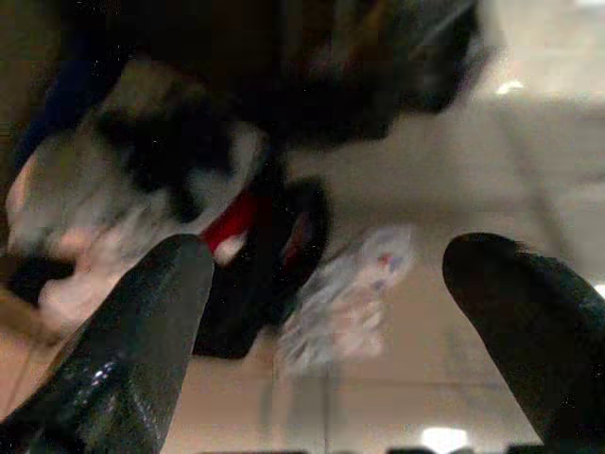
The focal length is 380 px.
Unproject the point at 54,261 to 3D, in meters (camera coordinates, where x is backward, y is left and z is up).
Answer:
(-0.593, 0.386, -0.061)

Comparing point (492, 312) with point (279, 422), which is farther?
point (279, 422)

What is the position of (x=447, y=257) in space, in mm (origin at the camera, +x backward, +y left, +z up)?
(-104, -40, -10)

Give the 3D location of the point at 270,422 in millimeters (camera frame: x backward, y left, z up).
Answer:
(-651, 53, -342)

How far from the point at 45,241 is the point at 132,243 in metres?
0.133

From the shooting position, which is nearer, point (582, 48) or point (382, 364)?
point (382, 364)

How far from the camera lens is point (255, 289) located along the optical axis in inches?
25.74

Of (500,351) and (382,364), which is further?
(382,364)

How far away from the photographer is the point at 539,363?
7.1 cm

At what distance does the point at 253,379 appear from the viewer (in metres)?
0.691

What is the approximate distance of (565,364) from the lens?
6.4cm

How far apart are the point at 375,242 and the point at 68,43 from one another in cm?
78.1

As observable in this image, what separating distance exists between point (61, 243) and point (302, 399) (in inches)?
18.41

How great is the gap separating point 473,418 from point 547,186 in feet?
1.997

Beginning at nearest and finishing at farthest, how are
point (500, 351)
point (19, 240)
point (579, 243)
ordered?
1. point (500, 351)
2. point (19, 240)
3. point (579, 243)

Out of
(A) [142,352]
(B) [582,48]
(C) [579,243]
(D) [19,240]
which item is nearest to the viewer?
(A) [142,352]

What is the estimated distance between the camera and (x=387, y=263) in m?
0.804

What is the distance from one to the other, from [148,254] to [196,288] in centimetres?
1.4

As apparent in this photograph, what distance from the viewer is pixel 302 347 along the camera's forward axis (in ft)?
2.255

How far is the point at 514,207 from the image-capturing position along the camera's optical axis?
2.994 feet

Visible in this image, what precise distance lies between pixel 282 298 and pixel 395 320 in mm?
236

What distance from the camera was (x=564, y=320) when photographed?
2.50 inches

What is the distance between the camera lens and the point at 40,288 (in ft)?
1.909
